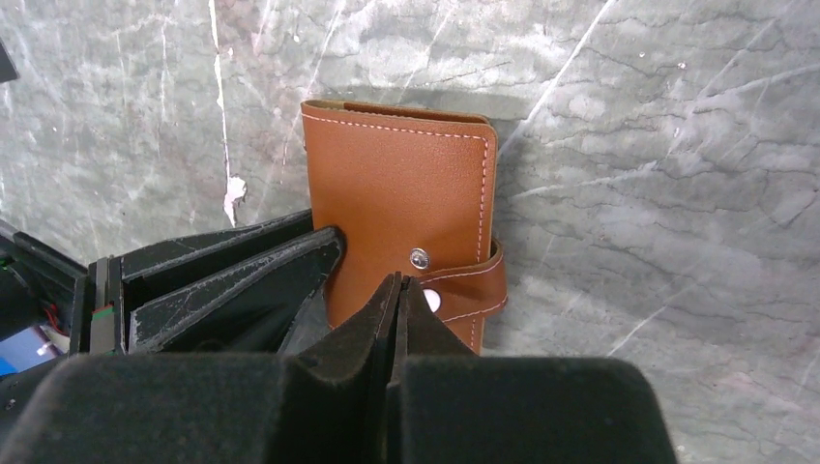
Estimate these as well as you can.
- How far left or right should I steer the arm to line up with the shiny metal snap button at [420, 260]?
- 0.7cm right
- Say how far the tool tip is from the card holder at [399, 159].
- about 4.3cm
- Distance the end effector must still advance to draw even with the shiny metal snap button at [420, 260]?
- about 1.0cm
